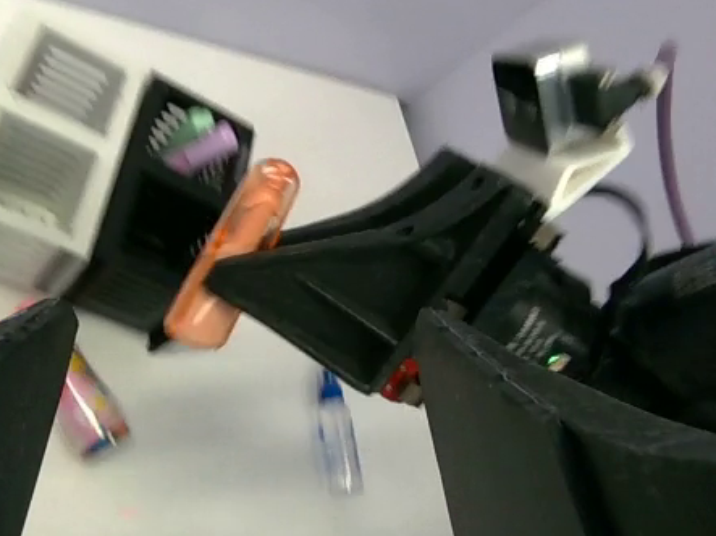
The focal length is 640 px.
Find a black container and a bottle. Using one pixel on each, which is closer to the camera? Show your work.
Black container: pixel (164, 210), depth ≈ 52.9 cm
Bottle: pixel (340, 459), depth ≈ 62.9 cm
Comparison: 52.9 < 62.9
Closer: black container
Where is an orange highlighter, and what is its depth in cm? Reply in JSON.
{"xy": [199, 322], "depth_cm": 26.1}
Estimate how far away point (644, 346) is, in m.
0.248
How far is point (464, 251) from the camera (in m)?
0.240
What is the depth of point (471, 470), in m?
0.110
